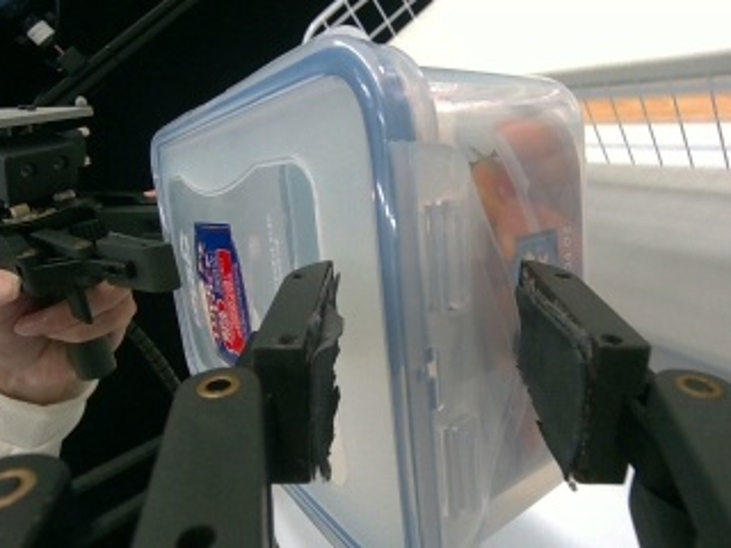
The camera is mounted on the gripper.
camera proximity the container at (245, 172) vs the surface at (423, 149) ... surface at (423, 149)
shallower of the surface at (302, 167) and the surface at (453, 368) ... surface at (453, 368)
the surface at (526, 172) depth (from camera) (mm) ... 120
